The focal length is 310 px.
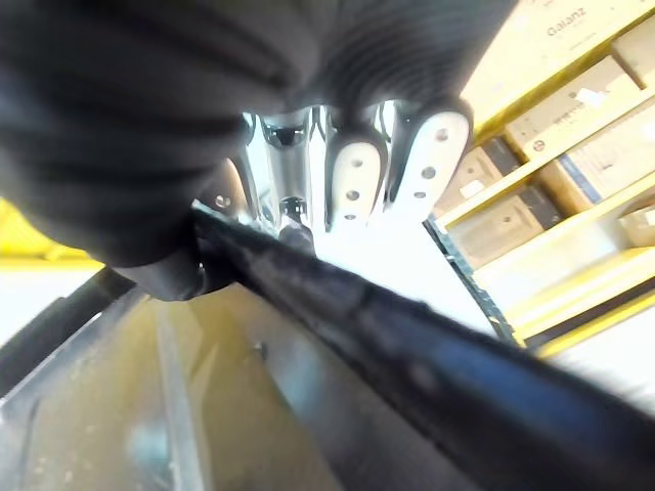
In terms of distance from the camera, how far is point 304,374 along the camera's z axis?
0.280ft

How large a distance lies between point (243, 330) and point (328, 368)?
1.55 inches

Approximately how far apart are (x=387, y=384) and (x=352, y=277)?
2.3 centimetres

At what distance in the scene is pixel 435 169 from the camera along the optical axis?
0.297ft

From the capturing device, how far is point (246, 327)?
105 mm

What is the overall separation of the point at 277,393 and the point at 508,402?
6.8 centimetres

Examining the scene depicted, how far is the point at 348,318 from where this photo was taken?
6.7 centimetres

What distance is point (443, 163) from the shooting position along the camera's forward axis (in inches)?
3.50

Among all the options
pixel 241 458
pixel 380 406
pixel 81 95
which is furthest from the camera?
pixel 241 458

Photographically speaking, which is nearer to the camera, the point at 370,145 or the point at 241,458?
the point at 370,145

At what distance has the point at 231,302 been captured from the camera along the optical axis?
4.32 inches

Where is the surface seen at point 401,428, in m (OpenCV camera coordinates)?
(0.017, 0.035, 0.064)

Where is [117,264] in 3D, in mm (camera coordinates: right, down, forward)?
(-45, 1, 70)

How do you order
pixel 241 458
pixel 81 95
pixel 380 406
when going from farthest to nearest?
pixel 241 458
pixel 380 406
pixel 81 95

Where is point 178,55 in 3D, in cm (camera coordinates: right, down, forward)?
(-1.8, -2.6, 4.0)

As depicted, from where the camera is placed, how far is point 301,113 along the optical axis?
75 millimetres

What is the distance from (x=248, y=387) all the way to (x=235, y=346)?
0.048 feet

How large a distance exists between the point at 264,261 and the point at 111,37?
2.10 inches

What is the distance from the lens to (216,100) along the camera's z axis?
0.048 m

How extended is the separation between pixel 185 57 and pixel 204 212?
46mm

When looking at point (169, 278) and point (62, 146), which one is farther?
point (169, 278)

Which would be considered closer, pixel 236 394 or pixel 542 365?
pixel 542 365

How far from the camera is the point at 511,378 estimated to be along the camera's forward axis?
46mm
